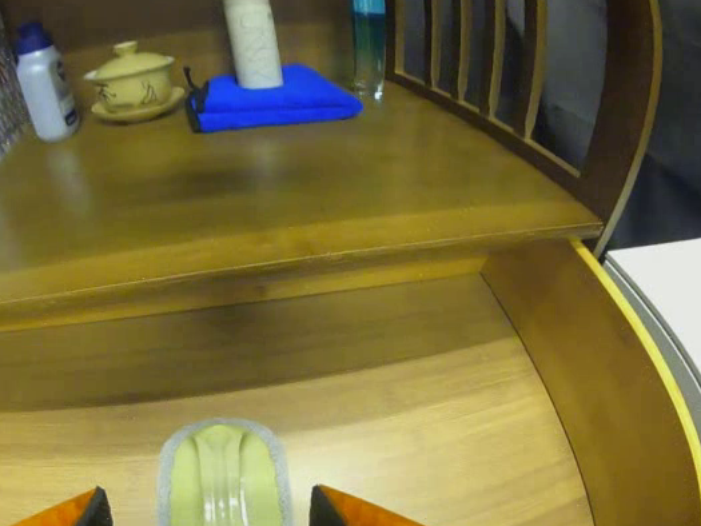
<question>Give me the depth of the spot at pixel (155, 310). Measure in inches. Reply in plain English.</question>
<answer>The camera is separated from the spot at pixel (155, 310) by 12.1 inches.</answer>
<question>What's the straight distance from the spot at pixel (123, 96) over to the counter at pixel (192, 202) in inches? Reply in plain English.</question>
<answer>The straight-line distance between the spot at pixel (123, 96) and the counter at pixel (192, 202) is 6.8 inches.</answer>
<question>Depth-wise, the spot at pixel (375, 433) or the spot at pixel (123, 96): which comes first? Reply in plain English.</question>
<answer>Between the spot at pixel (375, 433) and the spot at pixel (123, 96), the lens is nearest to the spot at pixel (375, 433).</answer>
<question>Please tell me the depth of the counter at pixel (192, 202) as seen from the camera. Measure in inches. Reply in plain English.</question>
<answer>From the viewpoint of this photo, the counter at pixel (192, 202) is 9.5 inches away.</answer>
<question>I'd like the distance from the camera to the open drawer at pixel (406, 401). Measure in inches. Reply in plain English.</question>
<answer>The camera sees the open drawer at pixel (406, 401) at a depth of 11.1 inches.</answer>
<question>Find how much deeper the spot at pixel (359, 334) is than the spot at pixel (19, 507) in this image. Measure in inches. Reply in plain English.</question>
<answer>The front-to-back separation from the spot at pixel (19, 507) back to the spot at pixel (359, 334) is 6.0 inches.</answer>
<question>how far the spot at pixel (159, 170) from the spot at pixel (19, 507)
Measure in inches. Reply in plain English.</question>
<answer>distance from the spot at pixel (159, 170) to the spot at pixel (19, 507) is roughly 11.1 inches</answer>
